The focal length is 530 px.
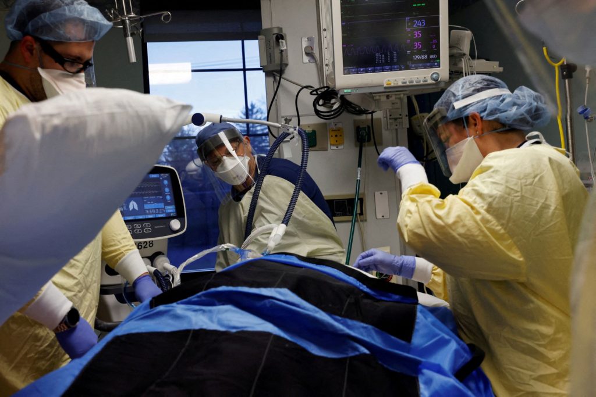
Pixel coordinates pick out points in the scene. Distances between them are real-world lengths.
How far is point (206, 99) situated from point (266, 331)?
3.26m

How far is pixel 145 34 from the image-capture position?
13.3ft

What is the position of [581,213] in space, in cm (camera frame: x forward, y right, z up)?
(127, 68, -4)

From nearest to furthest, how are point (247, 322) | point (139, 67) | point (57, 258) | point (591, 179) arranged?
point (57, 258) < point (247, 322) < point (591, 179) < point (139, 67)

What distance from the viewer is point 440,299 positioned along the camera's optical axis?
166 centimetres

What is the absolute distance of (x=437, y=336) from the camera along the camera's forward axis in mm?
1239

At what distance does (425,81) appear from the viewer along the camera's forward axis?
257 cm

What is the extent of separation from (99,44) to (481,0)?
271 cm

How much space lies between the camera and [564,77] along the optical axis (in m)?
2.09

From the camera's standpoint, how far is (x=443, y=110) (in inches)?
65.4

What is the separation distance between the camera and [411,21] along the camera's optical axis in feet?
8.46

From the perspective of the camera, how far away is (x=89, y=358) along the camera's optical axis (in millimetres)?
968

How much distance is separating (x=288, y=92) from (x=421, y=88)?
0.82m

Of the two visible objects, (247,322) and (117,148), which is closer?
(117,148)

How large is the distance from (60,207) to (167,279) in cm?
140

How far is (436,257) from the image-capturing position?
4.23 feet

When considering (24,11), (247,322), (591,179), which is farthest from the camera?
(591,179)

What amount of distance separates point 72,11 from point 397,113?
6.26ft

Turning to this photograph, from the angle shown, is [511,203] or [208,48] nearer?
[511,203]

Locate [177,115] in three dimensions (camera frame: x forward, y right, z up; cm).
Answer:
(70, -16, 11)

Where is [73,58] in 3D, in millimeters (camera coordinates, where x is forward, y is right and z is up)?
(1565, -665, 413)

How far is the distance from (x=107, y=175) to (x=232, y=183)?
1.68 meters

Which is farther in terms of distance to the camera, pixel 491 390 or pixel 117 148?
pixel 491 390
